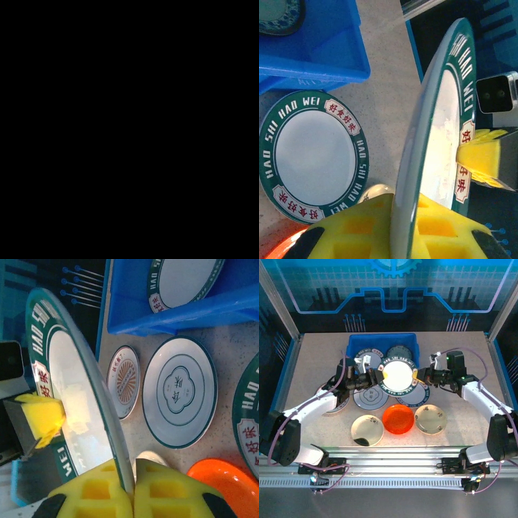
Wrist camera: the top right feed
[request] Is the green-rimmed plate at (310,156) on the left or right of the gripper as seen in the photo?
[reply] Left.
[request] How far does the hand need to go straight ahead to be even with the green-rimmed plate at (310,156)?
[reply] 165 mm.
